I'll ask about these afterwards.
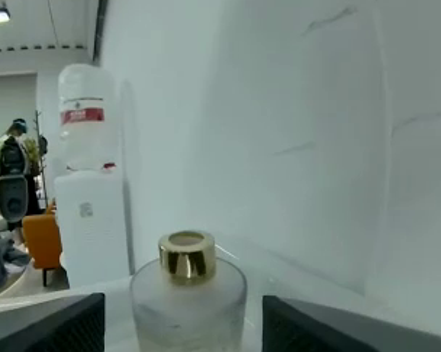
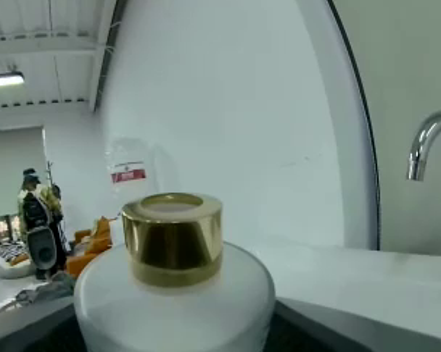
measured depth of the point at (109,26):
182.2cm.
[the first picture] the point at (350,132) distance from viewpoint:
14.2cm.
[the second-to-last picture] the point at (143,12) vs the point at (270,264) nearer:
The point at (270,264).
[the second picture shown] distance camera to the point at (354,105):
51.2cm.
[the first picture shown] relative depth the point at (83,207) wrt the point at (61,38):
-182.5cm.
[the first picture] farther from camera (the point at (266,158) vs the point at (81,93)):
The point at (81,93).
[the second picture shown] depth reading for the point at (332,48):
50.1cm.
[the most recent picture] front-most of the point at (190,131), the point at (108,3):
The point at (190,131).
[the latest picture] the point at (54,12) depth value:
152.6cm.
